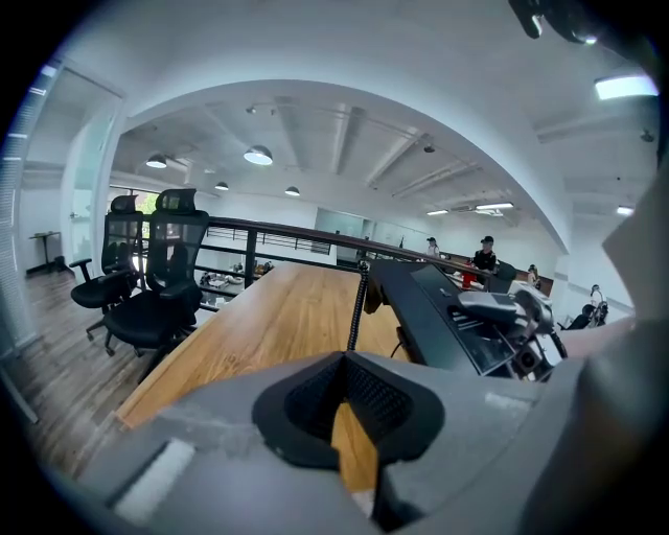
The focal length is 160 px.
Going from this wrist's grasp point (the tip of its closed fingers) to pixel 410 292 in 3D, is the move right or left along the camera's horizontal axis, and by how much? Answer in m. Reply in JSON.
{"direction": "right", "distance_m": 0.085}

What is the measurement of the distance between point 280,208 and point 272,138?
8.535 ft

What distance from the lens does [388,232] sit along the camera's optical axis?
566.7cm

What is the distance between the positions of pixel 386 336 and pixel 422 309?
28.2 cm

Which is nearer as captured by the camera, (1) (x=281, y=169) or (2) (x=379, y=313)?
(2) (x=379, y=313)

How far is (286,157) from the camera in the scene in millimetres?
4176

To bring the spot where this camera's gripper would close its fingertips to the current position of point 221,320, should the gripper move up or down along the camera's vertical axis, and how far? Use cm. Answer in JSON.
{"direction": "down", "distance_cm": 6.7}

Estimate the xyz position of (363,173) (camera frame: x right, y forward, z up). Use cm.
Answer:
(92.4, 498.4, 340.3)

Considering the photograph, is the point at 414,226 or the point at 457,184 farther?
the point at 414,226

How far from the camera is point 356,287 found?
77.6 centimetres

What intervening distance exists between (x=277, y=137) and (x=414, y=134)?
10.653 ft

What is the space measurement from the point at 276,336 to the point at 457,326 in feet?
1.106

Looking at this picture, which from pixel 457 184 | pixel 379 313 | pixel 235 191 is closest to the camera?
pixel 379 313

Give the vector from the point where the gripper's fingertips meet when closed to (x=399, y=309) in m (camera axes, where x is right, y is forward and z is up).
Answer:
(0.062, 0.057, 0.010)

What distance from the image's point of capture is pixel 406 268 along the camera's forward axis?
233 millimetres

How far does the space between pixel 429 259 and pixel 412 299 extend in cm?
106.4

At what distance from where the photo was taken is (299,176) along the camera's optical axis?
515.0cm

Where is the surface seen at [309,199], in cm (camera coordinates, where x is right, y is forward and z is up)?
(-98.9, 547.1, 265.2)

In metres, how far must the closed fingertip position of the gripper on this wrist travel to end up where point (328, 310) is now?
0.395

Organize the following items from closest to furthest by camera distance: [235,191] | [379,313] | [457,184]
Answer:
[379,313] < [457,184] < [235,191]

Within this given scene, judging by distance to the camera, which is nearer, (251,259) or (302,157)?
(251,259)

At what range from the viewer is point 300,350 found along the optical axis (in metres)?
0.305

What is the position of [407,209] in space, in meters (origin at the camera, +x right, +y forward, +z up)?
(2.739, 5.634, 2.401)

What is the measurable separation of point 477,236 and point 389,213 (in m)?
3.265

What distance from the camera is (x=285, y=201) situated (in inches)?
217.75

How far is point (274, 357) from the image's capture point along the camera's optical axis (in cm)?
27.0

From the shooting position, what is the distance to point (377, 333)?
41.9cm
